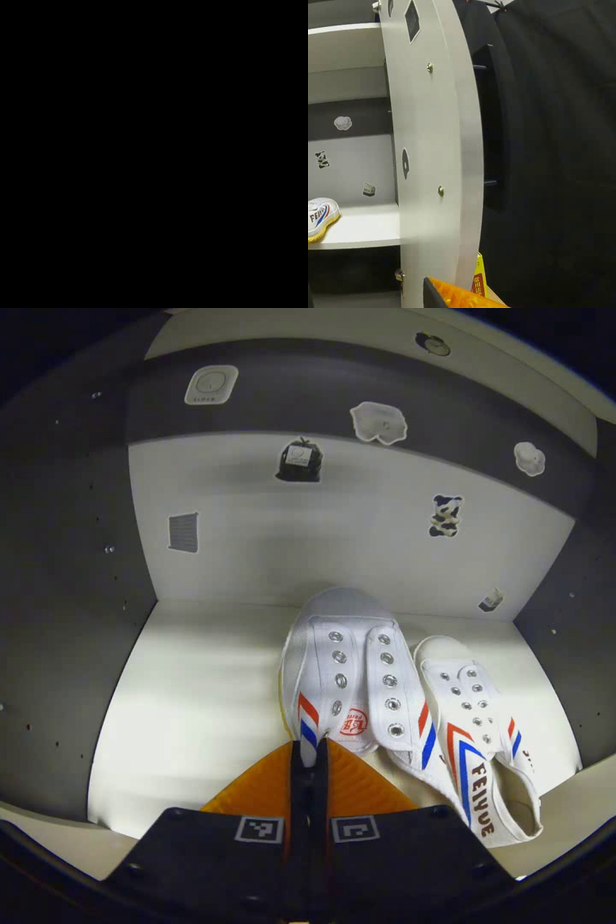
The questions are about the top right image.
[request] Let me know the depth of the spot at column 395, row 59. I need it in centimetres.
[reply] 27.2 centimeters
[request] Depth to the spot at column 351, row 300, please. I need it in centimetres.
[reply] 37.5 centimeters
[request] I'm trying to figure out how much farther back the spot at column 343, row 80 is than the spot at column 470, row 168. Any idea (centimetres)?
[reply] 40.9 centimeters
[request] Could you work out the distance between the spot at column 351, row 300 and the spot at column 395, row 59 (centimetres)?
[reply] 53.8 centimeters
[request] distance camera the spot at column 335, row 48
I need it in centimetres.
[reply] 40.4 centimeters
[request] What's the camera's distance to the spot at column 518, row 53 (centimetres)?
[reply] 89.8 centimeters
[request] Estimate the distance that separates the spot at column 343, row 80 and the spot at column 470, row 168. I need it in centimetres.
[reply] 56.4 centimeters
